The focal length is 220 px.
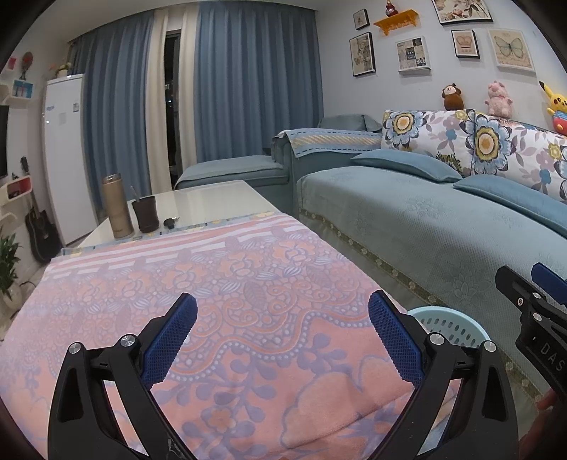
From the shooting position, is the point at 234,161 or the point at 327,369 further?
the point at 234,161

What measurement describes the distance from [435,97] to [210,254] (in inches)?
64.77

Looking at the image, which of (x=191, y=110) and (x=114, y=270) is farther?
(x=191, y=110)

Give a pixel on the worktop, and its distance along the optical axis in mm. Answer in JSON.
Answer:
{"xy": [213, 197], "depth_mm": 840}

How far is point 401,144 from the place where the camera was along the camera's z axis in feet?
3.548

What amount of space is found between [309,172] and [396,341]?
1.223 meters

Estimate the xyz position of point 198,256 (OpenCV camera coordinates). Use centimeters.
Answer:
(-16.3, 4.2, 39.6)

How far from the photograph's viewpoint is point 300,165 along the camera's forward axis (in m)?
1.199

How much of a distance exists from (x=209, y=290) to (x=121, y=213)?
420mm

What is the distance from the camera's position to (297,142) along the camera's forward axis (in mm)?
1156

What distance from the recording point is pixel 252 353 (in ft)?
0.661

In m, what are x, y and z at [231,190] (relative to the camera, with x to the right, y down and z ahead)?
(-0.237, -0.195, 0.948)

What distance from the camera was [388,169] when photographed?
40.15 inches

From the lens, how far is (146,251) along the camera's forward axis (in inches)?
16.40

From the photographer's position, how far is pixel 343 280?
303 mm

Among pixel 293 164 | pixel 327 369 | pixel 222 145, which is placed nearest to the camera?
pixel 327 369

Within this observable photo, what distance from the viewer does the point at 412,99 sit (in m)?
1.197

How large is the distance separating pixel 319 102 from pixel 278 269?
2580 millimetres
